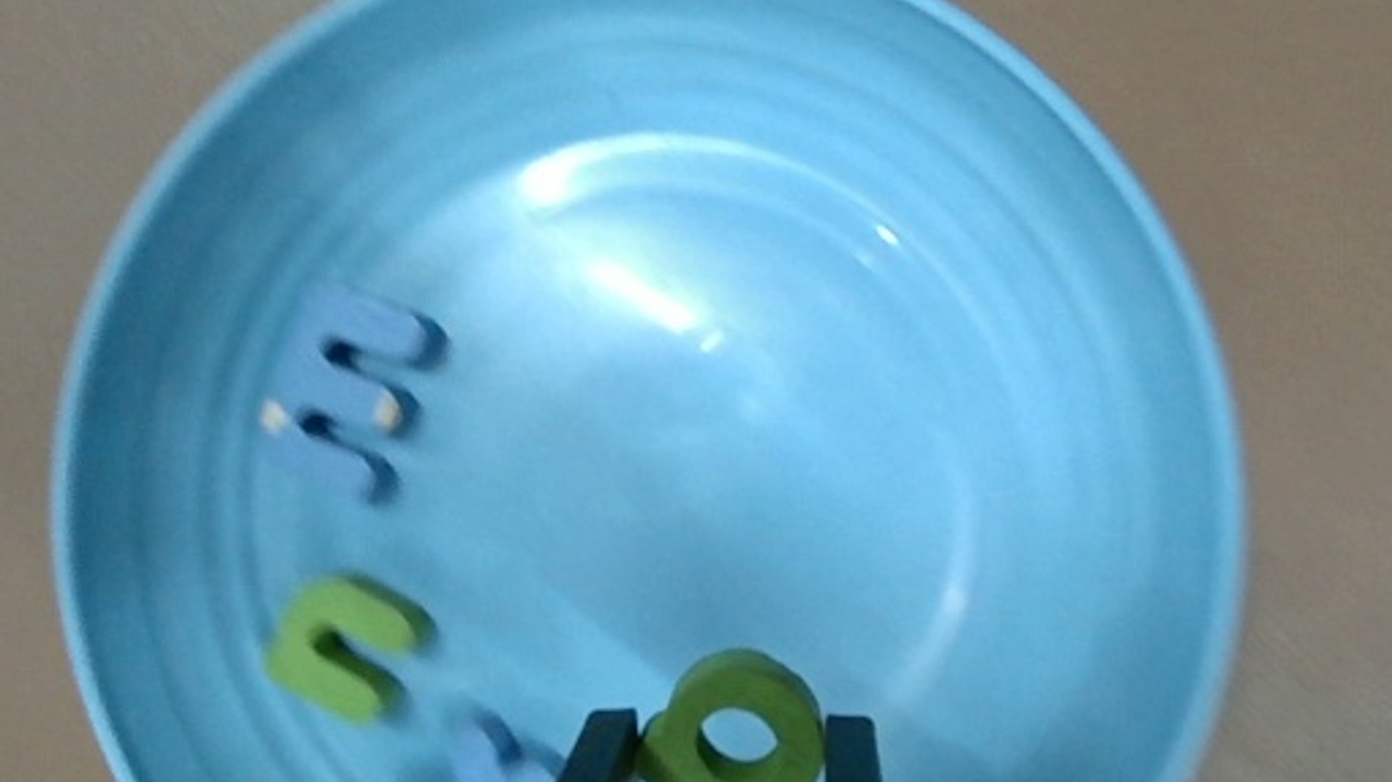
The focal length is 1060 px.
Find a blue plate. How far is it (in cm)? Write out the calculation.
Position in the image: (824, 374)
Edge pixels: (61, 414), (1224, 390)
Size in the image = sqrt((1224 - 61)^2 + (414 - 390)^2) = 1163 px
Real size ≈ 19.3 cm
Distance from the camera = focal length * real size / size in the image = 1060 * 19.3 / 1163 = 17.6 cm
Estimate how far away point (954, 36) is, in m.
0.170
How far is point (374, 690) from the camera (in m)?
0.193
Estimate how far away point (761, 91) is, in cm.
18.6
